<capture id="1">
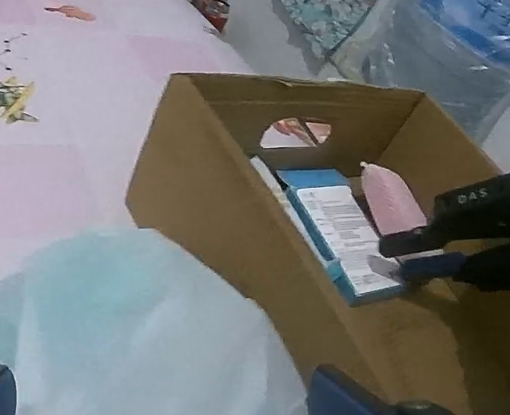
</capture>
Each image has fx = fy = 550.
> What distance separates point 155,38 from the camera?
I'd estimate 62.2 centimetres.
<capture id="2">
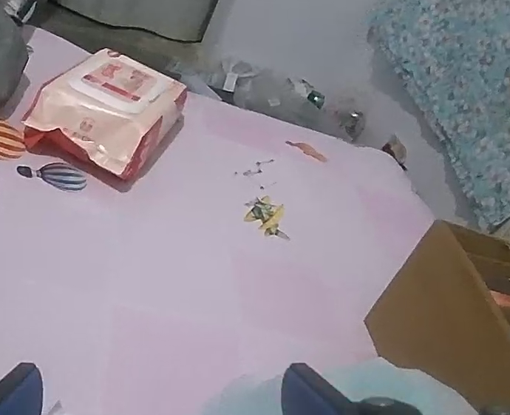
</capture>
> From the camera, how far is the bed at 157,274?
41.1 centimetres, roughly.
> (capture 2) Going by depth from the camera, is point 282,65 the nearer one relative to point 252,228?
No
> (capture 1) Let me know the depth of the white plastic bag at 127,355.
Approximately 19.4 centimetres.
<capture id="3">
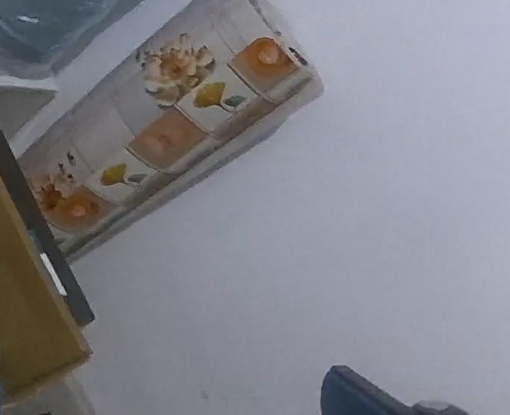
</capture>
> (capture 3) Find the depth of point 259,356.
Close to 96.6 centimetres.
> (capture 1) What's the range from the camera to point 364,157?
Estimated at 54.3 centimetres.
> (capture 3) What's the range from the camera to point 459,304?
Estimated at 84.4 centimetres.
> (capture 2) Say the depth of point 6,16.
Roughly 49.7 centimetres from the viewpoint.
